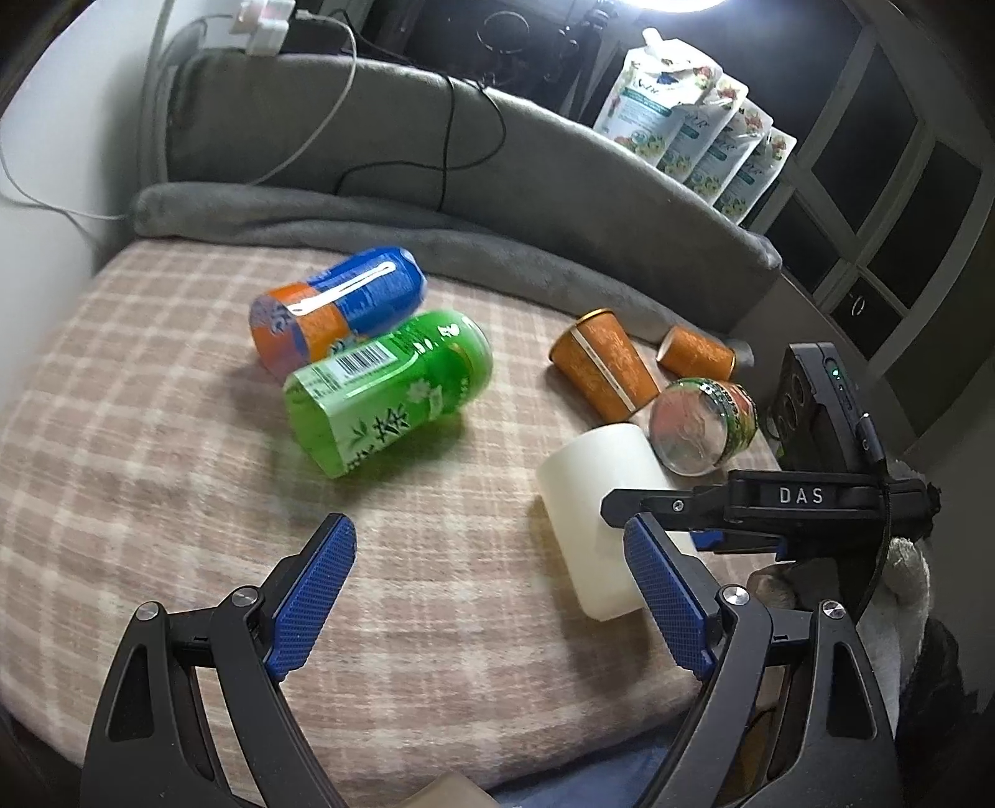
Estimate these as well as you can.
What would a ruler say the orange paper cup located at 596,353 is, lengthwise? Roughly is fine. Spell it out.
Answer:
Eight centimetres
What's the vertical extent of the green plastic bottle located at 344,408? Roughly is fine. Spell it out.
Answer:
Six centimetres
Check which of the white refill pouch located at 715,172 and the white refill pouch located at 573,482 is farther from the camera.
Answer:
The white refill pouch located at 715,172
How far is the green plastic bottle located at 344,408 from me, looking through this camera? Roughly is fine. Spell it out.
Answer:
Sixteen centimetres
